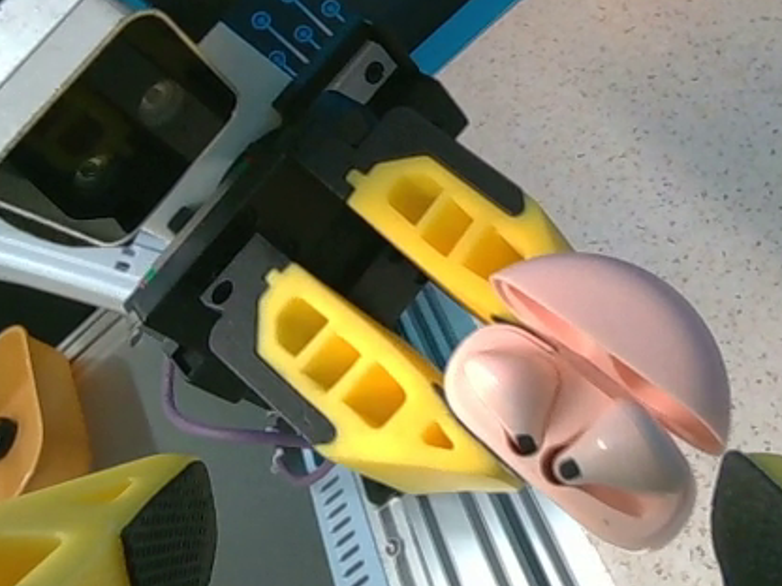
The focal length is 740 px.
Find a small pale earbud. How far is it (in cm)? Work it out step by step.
Pixel: (626, 451)
Edges: (619, 489), (628, 403)
Apparent size = √((628 − 619)² + (489 − 403)²) = 86 px
Physical size ≈ 1.4 cm
Depth = focal length × physical size / apparent size = 740 × 1.4 / 86 = 12.0 cm
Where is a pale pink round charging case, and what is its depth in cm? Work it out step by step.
Pixel: (606, 339)
Edges: (540, 491), (653, 277)
Apparent size = √((653 − 540)² + (491 − 277)²) = 242 px
Physical size ≈ 4.1 cm
Depth = focal length × physical size / apparent size = 740 × 4.1 / 242 = 12.5 cm
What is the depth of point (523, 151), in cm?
59.3
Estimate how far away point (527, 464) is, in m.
0.127
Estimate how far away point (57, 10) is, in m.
0.120
